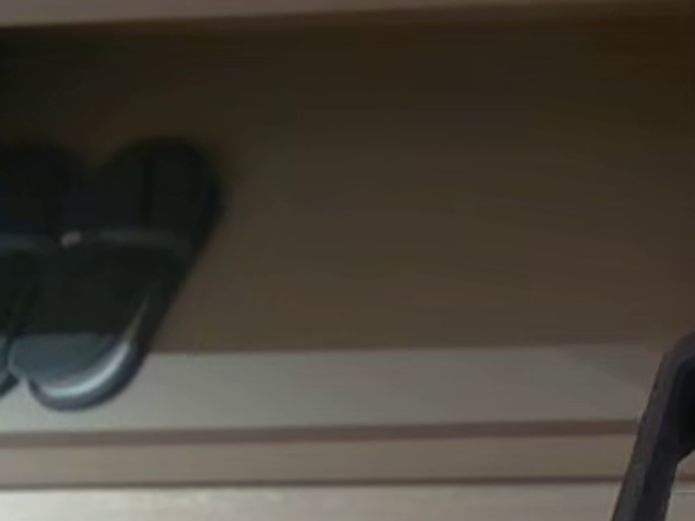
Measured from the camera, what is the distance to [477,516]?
0.87 m

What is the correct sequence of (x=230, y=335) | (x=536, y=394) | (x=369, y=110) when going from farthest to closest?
(x=369, y=110) > (x=230, y=335) > (x=536, y=394)

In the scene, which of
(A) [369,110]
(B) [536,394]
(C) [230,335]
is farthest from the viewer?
(A) [369,110]

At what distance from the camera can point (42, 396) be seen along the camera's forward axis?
36.92 inches

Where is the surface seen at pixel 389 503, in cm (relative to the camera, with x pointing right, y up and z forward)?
(3.3, -18.4, 89.9)

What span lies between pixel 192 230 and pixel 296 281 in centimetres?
10.3

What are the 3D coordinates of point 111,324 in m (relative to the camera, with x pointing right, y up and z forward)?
(-0.170, -0.051, 0.954)

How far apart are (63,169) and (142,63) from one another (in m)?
0.17

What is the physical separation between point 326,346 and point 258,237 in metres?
0.14

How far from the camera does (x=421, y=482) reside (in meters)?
0.90

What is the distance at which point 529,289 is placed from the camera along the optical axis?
917 mm

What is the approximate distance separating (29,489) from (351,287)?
29.8 cm

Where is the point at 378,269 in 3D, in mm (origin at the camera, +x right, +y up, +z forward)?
(29, -7, 972)

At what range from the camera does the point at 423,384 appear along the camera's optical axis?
0.88 metres

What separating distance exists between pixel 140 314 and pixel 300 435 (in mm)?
167

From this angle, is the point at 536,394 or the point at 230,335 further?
the point at 230,335

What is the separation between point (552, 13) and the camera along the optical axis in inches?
45.27

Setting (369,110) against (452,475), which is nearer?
(452,475)

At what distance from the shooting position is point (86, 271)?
997mm

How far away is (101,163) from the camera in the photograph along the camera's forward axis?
1.13 m

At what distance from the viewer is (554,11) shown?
3.774 feet

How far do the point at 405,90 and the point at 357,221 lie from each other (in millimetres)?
167
